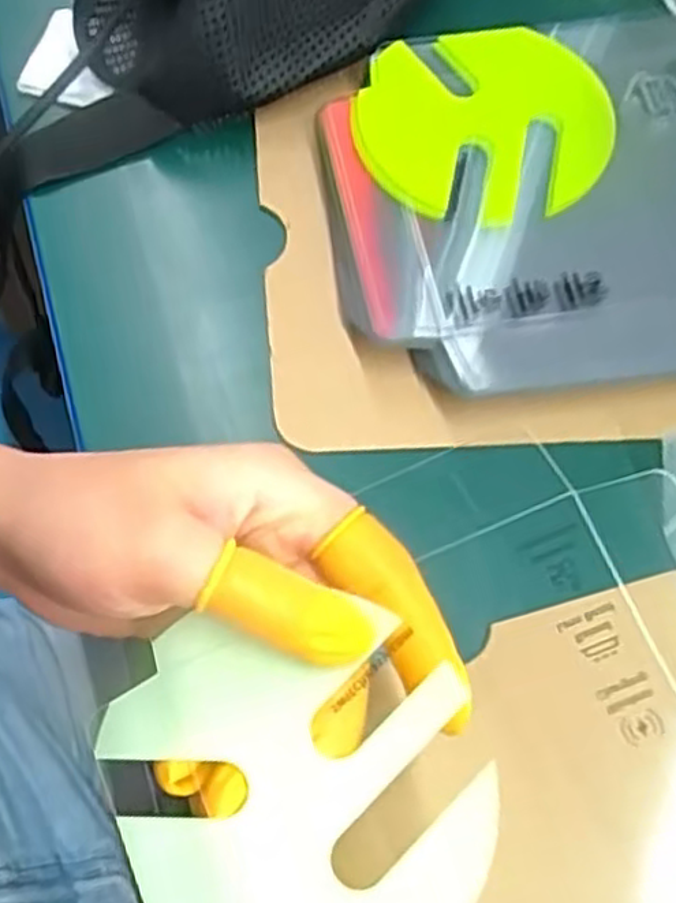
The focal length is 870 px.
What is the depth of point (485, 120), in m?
0.333
